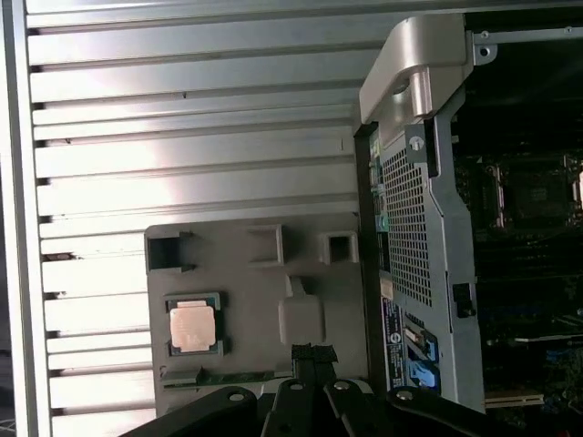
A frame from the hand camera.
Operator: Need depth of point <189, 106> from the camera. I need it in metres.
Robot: 0.375m
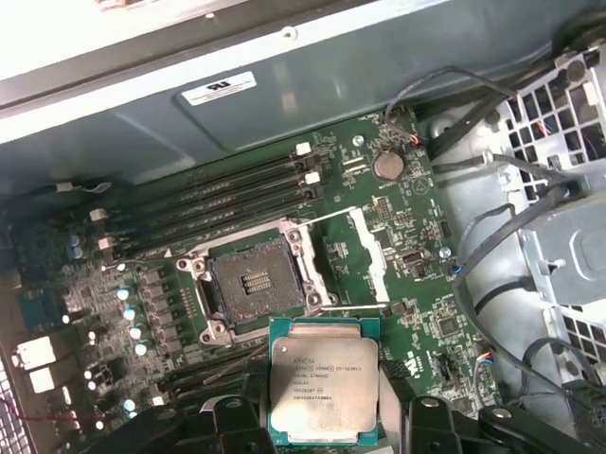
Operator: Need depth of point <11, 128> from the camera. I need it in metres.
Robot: 0.120m
